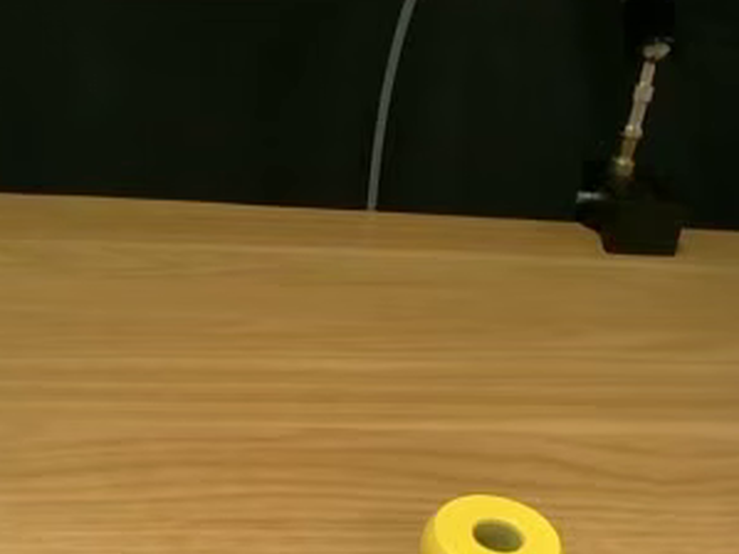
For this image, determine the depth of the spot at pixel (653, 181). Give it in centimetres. About 63.9cm.
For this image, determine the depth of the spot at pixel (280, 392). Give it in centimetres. About 42.4cm.
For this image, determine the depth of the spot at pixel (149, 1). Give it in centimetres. About 63.7cm.
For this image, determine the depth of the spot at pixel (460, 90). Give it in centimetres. About 69.3cm.
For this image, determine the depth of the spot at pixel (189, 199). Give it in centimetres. About 69.2cm.
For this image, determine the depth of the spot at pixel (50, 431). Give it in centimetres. About 37.4cm.
